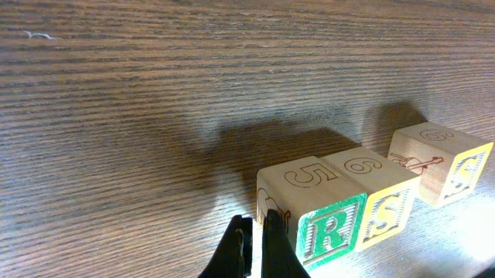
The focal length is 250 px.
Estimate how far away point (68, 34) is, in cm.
6.4
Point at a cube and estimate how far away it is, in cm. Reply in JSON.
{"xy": [317, 199], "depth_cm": 8.6}
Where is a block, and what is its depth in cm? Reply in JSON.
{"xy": [434, 150], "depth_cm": 11.8}
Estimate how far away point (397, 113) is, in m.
0.129
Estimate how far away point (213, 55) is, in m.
0.081
